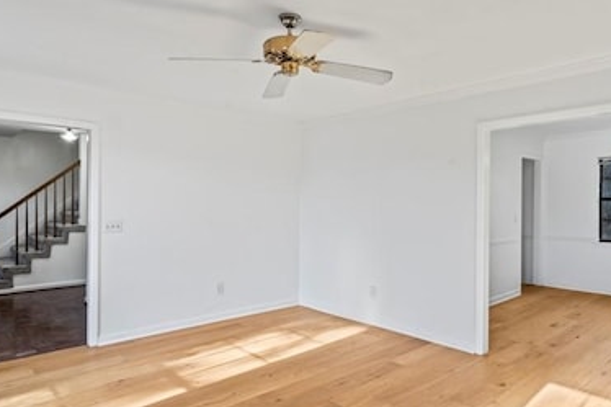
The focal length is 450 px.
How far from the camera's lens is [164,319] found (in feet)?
15.9

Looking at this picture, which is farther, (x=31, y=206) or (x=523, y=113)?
(x=31, y=206)

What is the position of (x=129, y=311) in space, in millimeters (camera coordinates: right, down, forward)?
(-1693, 1049, 4628)

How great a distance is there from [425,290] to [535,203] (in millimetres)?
3536

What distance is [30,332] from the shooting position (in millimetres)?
4943

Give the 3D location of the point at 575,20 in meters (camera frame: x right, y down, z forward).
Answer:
(1.57, -1.06, 2.47)

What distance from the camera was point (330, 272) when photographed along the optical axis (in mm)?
5498

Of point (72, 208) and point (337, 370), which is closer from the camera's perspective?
point (337, 370)

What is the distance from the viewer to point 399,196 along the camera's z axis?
4673 mm

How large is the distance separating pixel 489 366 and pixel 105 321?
3491 millimetres

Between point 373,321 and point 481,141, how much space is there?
2264 millimetres

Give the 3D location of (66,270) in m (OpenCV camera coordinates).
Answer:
(-3.70, 1.04, 7.47)

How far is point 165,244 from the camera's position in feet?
15.9

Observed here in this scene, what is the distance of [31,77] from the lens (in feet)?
13.3

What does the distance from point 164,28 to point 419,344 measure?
3440 millimetres

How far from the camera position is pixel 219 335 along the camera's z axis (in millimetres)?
4687

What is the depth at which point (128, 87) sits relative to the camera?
14.1 feet

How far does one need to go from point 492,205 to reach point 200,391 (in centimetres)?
426

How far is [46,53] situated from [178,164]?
175 centimetres

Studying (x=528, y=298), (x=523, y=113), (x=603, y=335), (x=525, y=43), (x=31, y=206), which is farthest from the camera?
(x=31, y=206)

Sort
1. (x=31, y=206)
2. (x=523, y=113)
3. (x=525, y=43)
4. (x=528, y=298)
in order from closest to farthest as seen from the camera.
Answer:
(x=525, y=43) < (x=523, y=113) < (x=528, y=298) < (x=31, y=206)

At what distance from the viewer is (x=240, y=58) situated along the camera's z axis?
3293 millimetres

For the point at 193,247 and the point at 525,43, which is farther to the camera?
the point at 193,247
